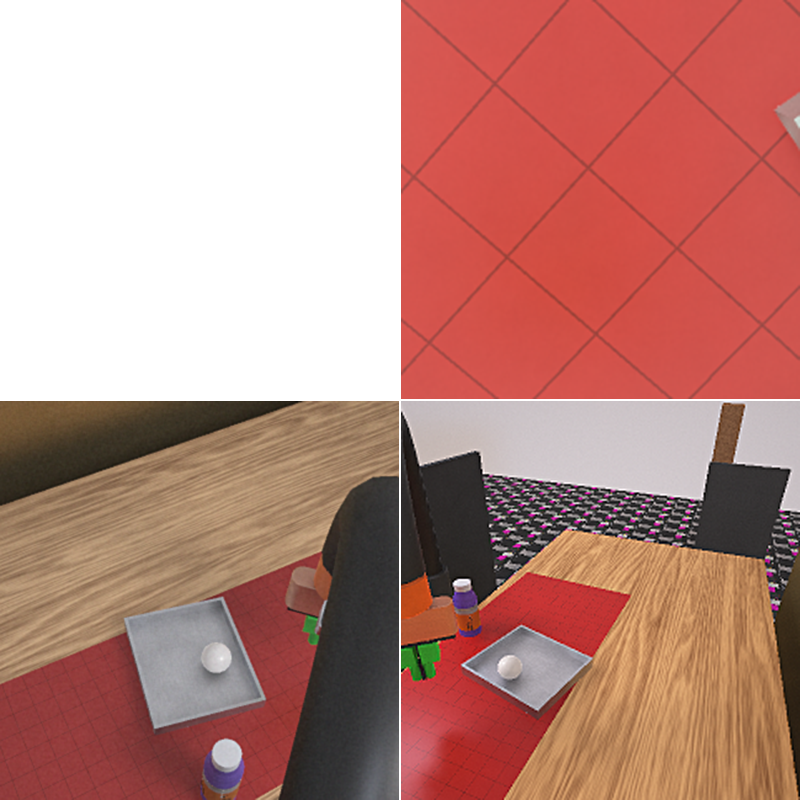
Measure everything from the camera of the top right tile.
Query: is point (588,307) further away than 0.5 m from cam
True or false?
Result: false
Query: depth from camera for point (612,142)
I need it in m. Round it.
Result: 0.23
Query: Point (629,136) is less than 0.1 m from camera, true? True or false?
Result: false
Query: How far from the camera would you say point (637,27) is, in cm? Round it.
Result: 22
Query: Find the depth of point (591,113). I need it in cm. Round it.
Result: 23
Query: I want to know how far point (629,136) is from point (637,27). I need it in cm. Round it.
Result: 2
